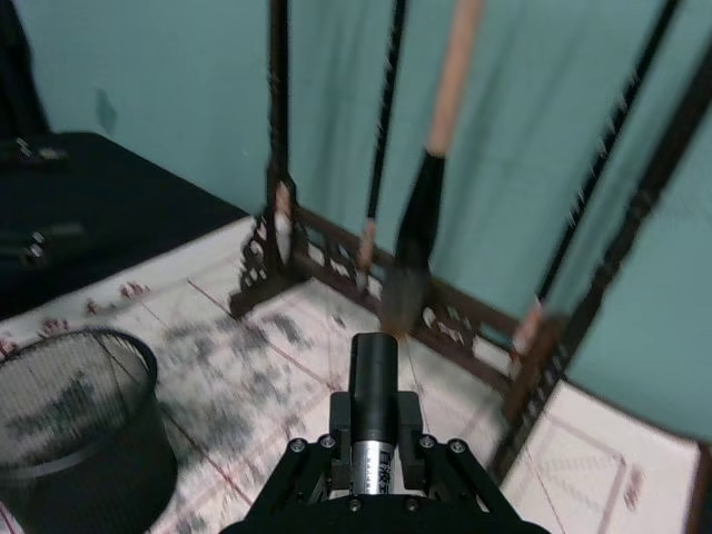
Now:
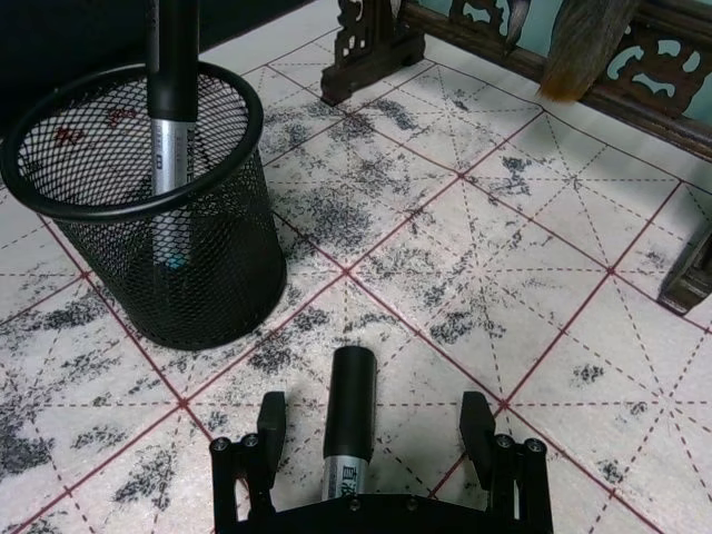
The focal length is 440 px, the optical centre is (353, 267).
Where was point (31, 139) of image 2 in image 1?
out of view
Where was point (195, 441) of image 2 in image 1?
out of view
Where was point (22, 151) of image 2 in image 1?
out of view
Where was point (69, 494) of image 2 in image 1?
out of view
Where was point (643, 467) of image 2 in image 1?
out of view
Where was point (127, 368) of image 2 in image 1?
out of view
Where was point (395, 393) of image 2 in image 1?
out of view
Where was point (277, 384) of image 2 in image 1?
out of view
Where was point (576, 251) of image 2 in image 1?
hidden
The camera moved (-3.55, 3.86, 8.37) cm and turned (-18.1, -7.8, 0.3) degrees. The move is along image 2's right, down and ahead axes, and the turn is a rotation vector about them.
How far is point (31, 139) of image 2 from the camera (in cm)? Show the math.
Same point in image 1: out of view, so can't triangulate
Estimated depth ≈ 15.9 cm
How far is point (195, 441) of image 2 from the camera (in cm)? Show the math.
Same point in image 1: out of view, so can't triangulate
Estimated depth ≈ 18.1 cm
